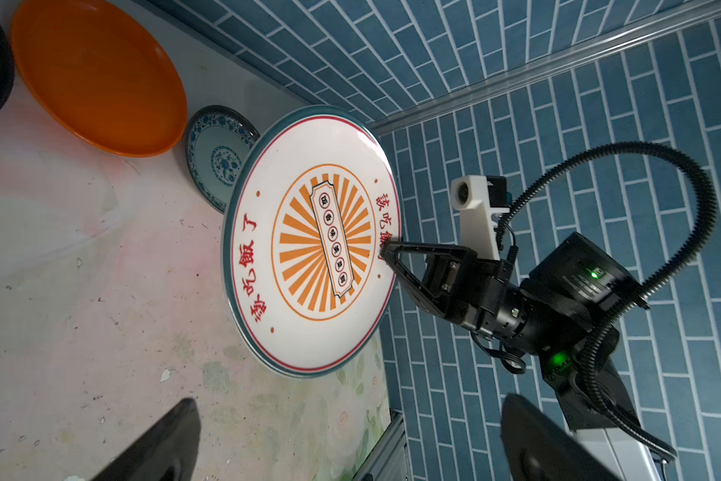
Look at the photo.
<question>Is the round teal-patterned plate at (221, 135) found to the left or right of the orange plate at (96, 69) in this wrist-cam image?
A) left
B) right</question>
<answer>B</answer>
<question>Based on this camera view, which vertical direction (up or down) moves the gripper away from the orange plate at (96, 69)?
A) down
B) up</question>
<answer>A</answer>
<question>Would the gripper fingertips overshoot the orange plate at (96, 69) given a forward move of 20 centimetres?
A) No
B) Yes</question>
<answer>A</answer>
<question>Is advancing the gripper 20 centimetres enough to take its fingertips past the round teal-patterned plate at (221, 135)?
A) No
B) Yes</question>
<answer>A</answer>
